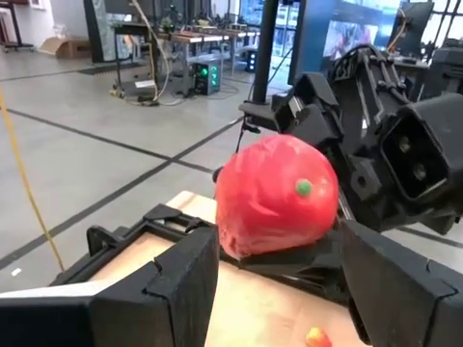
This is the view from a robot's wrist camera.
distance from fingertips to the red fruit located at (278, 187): 2 cm
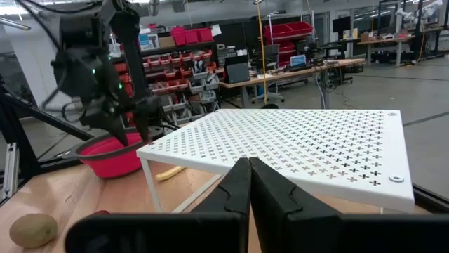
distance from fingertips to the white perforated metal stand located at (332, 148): 17 cm
